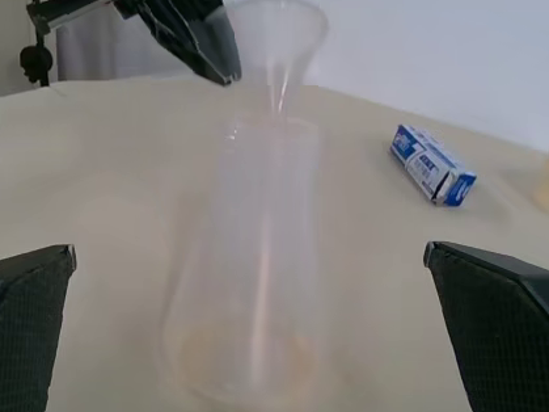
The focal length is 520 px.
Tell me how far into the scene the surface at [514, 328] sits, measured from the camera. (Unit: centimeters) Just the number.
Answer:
7.6
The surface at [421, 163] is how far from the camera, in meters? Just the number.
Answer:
0.550
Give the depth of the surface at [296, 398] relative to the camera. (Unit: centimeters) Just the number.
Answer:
26.4
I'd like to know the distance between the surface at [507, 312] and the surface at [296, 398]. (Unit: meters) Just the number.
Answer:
0.205
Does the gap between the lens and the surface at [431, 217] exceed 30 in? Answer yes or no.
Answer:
No
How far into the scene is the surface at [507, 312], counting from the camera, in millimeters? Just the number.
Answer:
78
